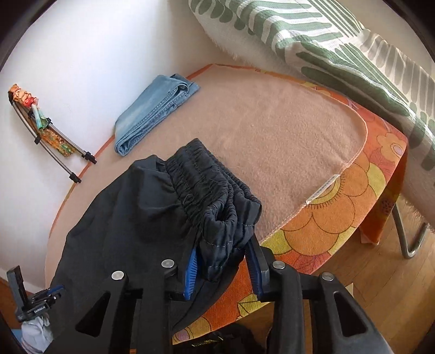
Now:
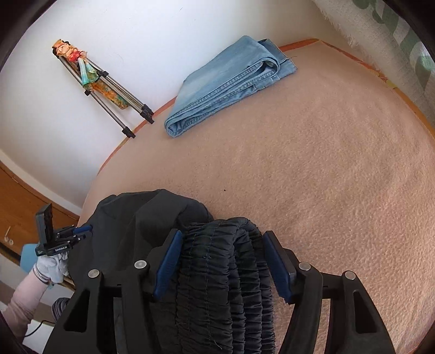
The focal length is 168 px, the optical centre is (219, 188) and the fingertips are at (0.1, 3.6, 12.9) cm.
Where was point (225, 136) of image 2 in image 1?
[164, 136]
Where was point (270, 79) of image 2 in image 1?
[184, 97]
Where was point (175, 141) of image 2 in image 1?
[126, 158]
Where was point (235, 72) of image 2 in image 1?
[160, 99]
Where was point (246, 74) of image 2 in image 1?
[168, 97]
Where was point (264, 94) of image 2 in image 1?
[183, 107]
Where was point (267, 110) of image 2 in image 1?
[187, 114]
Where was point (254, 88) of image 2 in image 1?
[175, 105]
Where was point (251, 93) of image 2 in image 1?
[173, 109]
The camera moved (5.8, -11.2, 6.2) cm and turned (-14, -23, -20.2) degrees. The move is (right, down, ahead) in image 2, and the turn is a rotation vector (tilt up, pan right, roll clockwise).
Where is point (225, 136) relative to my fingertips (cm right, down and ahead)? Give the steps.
Match in image 1: (164, 136)
Lens distortion: too large to triangulate
Estimated depth ≈ 21.6 cm
Right of the camera ≈ 0.8 cm
Down from the camera ≈ -6.9 cm
Offset = (right, down, depth) − fingertips = (0.8, -6.9, 21.6) − (0.1, 3.6, 12.9) = (0.7, -10.5, 8.7) cm
Between the fingers? no
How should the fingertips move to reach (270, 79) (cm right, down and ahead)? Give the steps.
Match in image 1: (184, 97)
Lens distortion: large, but it mostly cancels out here
Corrected for the turn = (184, 97) rotated by (14, 23, 20.2) degrees = (302, 34)
Parallax in y = 34 − 79 = -45 px
Pixels from centre = 34 − 188 = -154 px
Depth = (focal length × move down − pixels from centre × move ahead) / parallax = (168 × (-11.2) − (-154) × 6.2) / (-45) = (-1881.6 − (-954.8)) / (-45) = -926.8 / (-45) = 20.6 cm
Right of the camera ≈ 7.7 cm
Down from the camera ≈ -16.3 cm
Offset = (right, down, depth) − fingertips = (7.7, -16.3, 20.6) − (0.1, 3.6, 12.9) = (7.6, -19.9, 7.7) cm
Between the fingers? no
